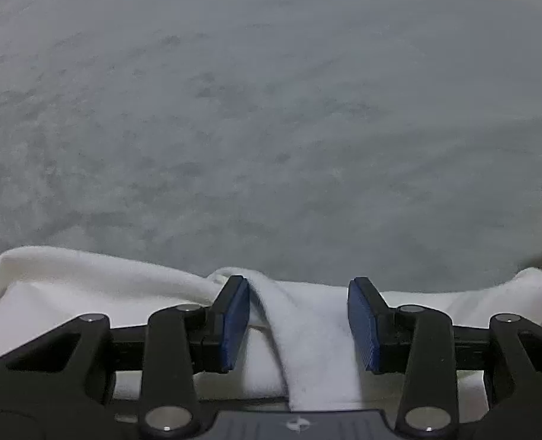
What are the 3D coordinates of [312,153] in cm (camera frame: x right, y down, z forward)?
(2.4, -3.9, 25.7)

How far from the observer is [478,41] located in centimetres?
34.0

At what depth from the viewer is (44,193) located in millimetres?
263

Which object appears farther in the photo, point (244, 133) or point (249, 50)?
point (249, 50)

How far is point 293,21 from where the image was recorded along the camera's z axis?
1.317ft

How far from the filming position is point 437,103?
278mm

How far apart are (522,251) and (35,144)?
0.334m

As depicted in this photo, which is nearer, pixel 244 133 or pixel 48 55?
pixel 244 133

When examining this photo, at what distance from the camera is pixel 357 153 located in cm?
25.2

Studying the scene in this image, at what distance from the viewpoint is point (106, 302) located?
158mm

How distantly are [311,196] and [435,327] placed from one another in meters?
0.146

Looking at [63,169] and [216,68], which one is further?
[216,68]

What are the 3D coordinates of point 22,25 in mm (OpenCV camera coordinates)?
(-392, -293, 561)

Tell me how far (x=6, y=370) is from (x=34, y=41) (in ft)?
1.831

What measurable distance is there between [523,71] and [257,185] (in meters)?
0.239

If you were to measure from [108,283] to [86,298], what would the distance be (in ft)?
0.038

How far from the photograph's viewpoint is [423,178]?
0.756 ft

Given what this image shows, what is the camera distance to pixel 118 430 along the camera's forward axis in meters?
0.055

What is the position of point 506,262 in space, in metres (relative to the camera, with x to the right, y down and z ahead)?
(0.109, 0.022, 0.186)

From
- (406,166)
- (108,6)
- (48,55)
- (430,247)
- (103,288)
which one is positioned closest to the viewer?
(103,288)

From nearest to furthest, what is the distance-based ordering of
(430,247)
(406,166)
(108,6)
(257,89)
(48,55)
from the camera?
(430,247) → (406,166) → (257,89) → (48,55) → (108,6)

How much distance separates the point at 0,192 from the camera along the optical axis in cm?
27.0

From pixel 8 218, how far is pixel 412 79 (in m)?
0.298
